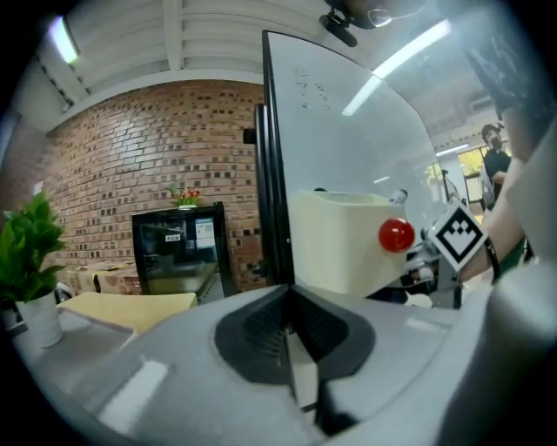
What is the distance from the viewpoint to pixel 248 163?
867mm

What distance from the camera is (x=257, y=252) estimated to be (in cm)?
85.1

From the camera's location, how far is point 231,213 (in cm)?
80.7

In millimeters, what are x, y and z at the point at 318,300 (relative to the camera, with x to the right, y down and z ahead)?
(24, 53, 80)

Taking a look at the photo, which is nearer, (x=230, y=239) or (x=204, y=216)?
(x=204, y=216)

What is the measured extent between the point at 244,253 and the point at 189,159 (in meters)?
0.73

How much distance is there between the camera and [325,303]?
0.07 metres

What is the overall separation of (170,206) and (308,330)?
3.065 feet

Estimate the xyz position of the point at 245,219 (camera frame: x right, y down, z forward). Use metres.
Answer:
(-0.242, -0.023, 0.840)

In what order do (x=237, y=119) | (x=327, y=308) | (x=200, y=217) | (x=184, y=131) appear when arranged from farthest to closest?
(x=237, y=119), (x=184, y=131), (x=200, y=217), (x=327, y=308)

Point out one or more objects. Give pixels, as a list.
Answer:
- tray [339,248]

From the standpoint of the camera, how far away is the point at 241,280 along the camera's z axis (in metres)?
0.80

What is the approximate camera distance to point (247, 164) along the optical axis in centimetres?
86.4

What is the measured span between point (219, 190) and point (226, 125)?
20.73 inches

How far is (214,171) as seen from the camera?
0.78 m

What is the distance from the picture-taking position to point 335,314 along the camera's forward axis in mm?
61

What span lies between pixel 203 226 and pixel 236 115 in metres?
0.97

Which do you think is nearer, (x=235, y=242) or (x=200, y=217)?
(x=200, y=217)
